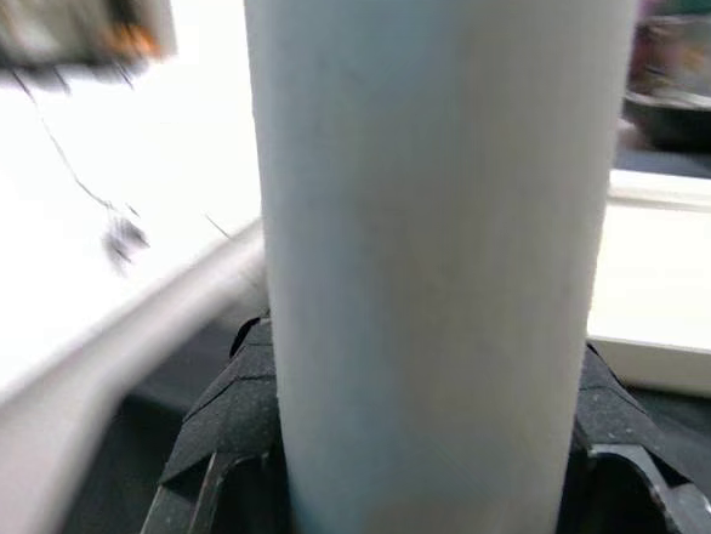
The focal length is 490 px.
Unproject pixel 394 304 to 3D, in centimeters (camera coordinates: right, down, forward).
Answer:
(0.5, 0.5, 6.5)

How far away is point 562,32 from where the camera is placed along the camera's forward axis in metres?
0.053

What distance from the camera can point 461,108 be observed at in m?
0.055

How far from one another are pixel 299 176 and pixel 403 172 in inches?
0.59

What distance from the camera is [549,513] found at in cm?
6.6

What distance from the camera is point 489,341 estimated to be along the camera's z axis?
0.218 ft

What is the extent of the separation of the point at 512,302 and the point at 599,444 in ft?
0.069

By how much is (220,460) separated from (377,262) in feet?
0.100

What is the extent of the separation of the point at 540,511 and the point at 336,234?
45 mm

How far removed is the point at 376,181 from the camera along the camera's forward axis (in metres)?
0.060

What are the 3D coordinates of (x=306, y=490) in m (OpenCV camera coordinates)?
(-0.006, 0.029, 0.064)

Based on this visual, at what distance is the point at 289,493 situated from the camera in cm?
6.5

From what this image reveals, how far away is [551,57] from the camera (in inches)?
2.11

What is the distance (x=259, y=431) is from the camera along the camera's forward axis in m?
0.064

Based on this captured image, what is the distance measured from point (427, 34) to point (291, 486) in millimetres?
58

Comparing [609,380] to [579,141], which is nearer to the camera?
[579,141]

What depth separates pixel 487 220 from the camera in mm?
61

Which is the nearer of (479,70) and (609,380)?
(479,70)

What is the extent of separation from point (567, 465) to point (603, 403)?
11 mm

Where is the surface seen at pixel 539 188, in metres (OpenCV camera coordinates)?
(0.023, -0.010, 0.061)
